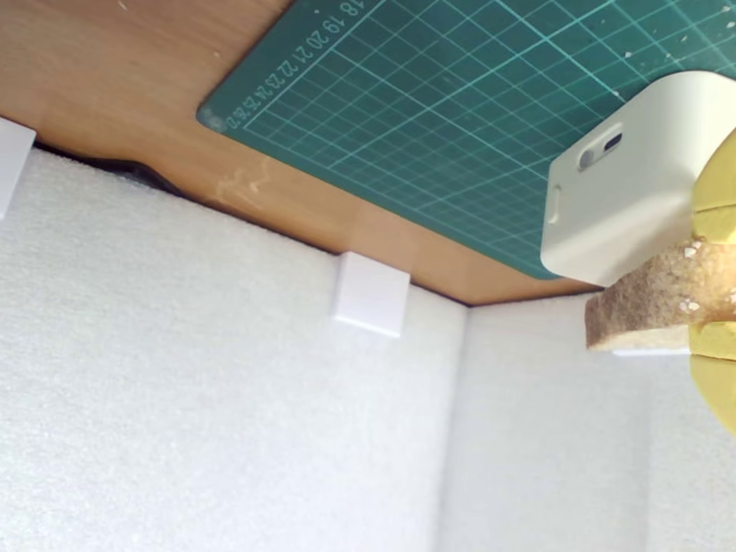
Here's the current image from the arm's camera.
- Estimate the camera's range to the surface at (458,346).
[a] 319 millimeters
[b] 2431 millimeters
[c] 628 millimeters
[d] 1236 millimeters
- [c] 628 millimeters
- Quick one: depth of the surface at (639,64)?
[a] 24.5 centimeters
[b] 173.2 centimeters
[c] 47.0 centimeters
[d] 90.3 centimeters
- [a] 24.5 centimeters
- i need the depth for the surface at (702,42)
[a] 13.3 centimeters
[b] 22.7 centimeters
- [b] 22.7 centimeters
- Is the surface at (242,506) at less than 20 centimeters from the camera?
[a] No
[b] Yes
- [a] No
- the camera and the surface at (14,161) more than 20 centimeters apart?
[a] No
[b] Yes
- [b] Yes
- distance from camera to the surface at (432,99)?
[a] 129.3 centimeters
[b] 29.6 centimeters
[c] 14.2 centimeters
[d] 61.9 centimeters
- [b] 29.6 centimeters
